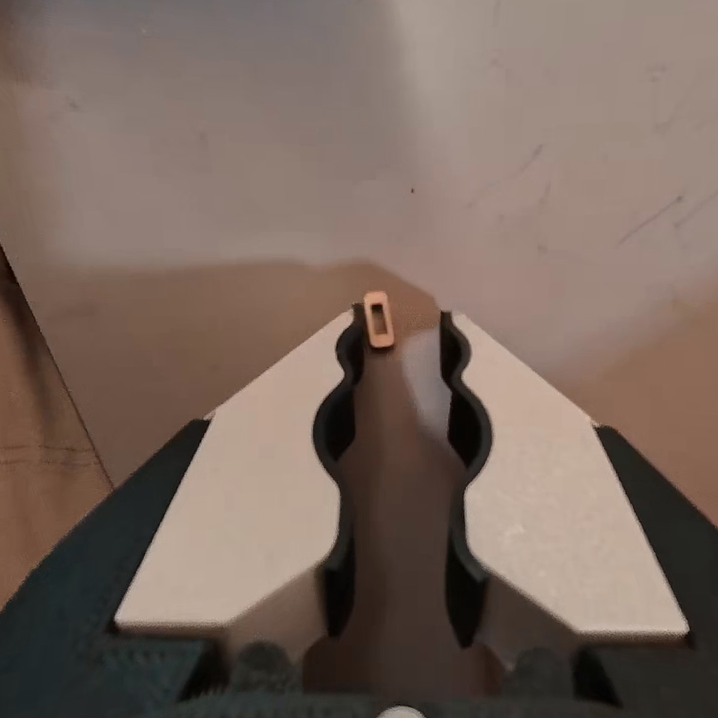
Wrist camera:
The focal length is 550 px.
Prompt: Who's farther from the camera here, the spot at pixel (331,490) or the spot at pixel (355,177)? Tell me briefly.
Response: The spot at pixel (355,177), it's more distant.

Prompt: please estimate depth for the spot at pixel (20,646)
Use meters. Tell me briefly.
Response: It's about 0.065 m away.

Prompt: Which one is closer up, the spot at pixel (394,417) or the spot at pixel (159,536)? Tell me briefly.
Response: The closer one is the spot at pixel (159,536).

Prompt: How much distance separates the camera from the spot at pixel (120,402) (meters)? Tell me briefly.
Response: Close to 0.159 m.

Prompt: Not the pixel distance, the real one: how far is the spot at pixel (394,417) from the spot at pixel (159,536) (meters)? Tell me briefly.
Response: They're about 0.086 m apart.

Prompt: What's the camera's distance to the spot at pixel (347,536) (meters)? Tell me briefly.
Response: It's roughly 0.075 m from the lens.

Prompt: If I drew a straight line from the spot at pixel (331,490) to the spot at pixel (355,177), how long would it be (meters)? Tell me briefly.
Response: About 0.118 m apart.

